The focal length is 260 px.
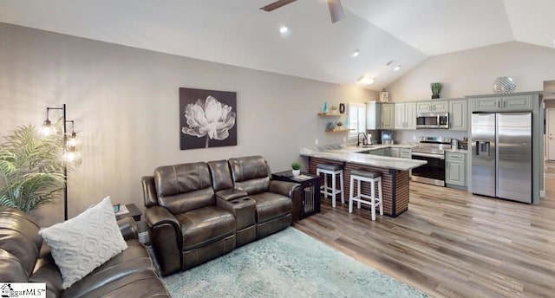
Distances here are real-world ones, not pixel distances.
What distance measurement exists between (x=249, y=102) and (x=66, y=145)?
2.62m

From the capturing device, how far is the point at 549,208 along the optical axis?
4523 mm

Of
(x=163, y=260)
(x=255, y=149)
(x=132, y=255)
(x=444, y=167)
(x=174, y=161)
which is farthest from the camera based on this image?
(x=444, y=167)

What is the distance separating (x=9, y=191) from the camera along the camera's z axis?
7.79ft

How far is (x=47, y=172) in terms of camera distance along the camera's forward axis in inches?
103

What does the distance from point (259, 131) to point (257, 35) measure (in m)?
1.63

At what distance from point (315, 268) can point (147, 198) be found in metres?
2.10

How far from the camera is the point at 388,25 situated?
4.55 metres

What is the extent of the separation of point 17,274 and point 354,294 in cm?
242

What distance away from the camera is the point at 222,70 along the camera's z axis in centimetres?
412

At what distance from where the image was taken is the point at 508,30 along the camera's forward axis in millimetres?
4945

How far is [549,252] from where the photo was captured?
3.04m

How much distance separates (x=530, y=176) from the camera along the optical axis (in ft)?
15.5

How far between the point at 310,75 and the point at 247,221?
3.41m

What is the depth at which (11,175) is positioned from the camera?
2.50 metres

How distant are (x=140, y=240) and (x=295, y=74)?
12.7 feet

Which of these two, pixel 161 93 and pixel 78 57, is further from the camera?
pixel 161 93

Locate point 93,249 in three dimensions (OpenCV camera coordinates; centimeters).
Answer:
(-137, 75, 192)

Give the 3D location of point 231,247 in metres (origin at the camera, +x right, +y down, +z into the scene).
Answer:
(-0.55, 1.18, 3.09)

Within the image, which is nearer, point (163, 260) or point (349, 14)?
point (163, 260)

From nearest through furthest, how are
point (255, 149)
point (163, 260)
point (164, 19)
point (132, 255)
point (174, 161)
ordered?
point (132, 255)
point (163, 260)
point (164, 19)
point (174, 161)
point (255, 149)

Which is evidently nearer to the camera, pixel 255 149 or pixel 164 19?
pixel 164 19

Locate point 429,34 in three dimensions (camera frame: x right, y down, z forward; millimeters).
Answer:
(3044, -2298, 5152)
